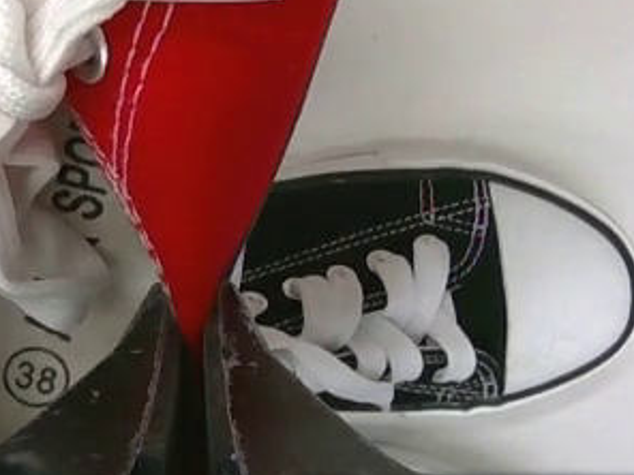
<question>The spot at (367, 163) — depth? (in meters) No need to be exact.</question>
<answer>0.30 m</answer>
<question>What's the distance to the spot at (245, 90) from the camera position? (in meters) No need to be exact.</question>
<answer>0.13 m</answer>
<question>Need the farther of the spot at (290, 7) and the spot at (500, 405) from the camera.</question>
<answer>the spot at (500, 405)</answer>
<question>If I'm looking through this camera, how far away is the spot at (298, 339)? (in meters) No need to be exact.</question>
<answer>0.23 m</answer>
